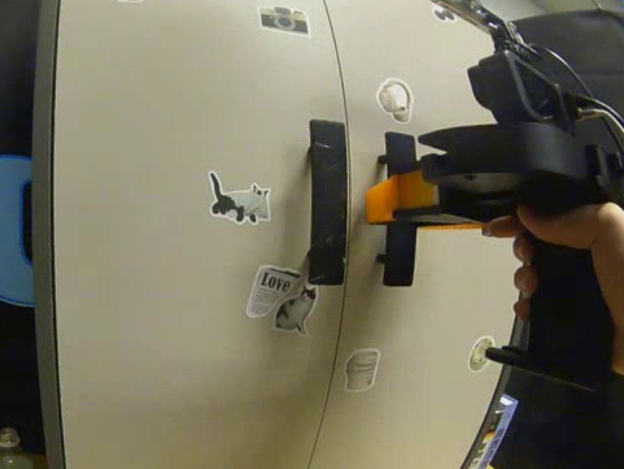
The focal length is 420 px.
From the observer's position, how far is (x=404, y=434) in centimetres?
42.4

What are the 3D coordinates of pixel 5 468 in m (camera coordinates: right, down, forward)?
(-0.354, 0.340, 0.334)

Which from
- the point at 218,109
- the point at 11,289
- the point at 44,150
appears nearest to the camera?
the point at 44,150

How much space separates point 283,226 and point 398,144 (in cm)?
13.1

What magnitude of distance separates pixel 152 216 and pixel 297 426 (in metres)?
0.267

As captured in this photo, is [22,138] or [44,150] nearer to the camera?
[44,150]

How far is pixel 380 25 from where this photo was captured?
15.43 inches

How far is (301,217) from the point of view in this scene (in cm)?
35.8

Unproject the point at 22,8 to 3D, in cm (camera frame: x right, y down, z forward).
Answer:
(-45.6, -52.5, 54.3)

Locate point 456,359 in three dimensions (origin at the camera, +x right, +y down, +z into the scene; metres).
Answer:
(0.173, 0.139, 0.429)

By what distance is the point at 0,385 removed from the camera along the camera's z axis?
0.544 meters

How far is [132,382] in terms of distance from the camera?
0.310 m

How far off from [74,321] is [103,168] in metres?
0.147

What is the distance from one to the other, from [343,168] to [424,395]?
0.935 feet

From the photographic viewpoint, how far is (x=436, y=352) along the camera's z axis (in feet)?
1.385

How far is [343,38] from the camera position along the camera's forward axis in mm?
374

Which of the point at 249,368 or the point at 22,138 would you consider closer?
the point at 249,368

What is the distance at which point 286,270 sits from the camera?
35.6cm

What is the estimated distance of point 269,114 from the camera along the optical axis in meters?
0.346

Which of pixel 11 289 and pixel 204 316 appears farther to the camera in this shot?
pixel 11 289

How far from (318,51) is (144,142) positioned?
195 mm

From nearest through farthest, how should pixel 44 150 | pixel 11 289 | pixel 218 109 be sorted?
1. pixel 44 150
2. pixel 218 109
3. pixel 11 289

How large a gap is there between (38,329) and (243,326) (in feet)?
0.581
